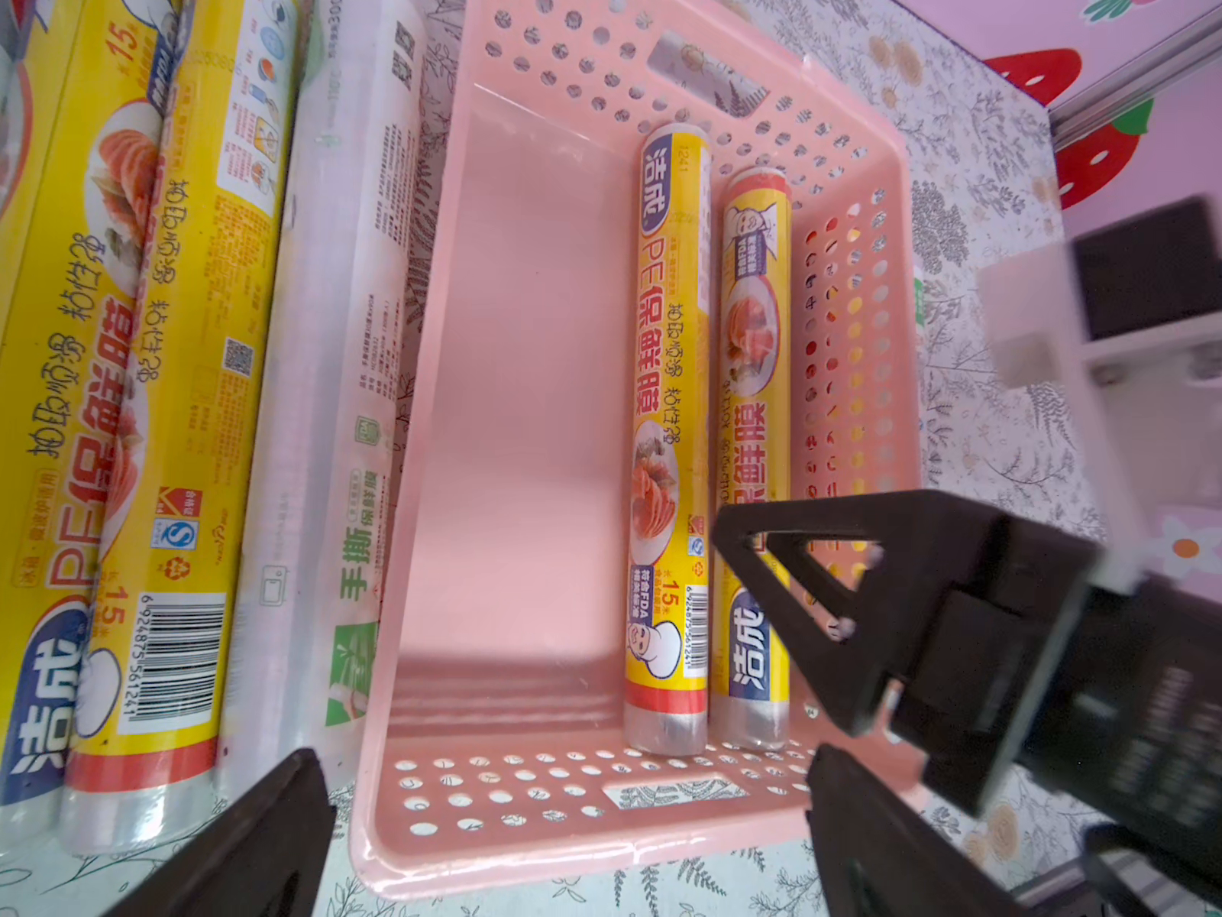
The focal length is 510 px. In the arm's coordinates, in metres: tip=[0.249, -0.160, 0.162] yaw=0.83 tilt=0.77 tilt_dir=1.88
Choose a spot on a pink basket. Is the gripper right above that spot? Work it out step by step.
Pink basket: at (528, 398)
Where the gripper would land: (434, 655)
Gap right in the image ≈ 0.040 m
Gap up in the image ≈ 0.114 m
Image right, in the arm's axes = (cos(yaw), sin(yaw)) = (cos(0.83), sin(0.83)) = (0.675, 0.738)
Image up, in the arm's axes = (-sin(yaw), cos(yaw)) = (-0.738, 0.675)
Move = gap right × image right + gap up × image up = 0.040 × (0.675, 0.738) + 0.114 × (-0.738, 0.675) = (-0.057, 0.106) m
New position = tip + move = (0.249, -0.160) + (-0.057, 0.106) = (0.192, -0.054) m
Length of the move = √((-0.057)² + 0.106²) = 0.120 m
Lined up (within 0.02 m)? 0.120 ≥ 0.02, so no
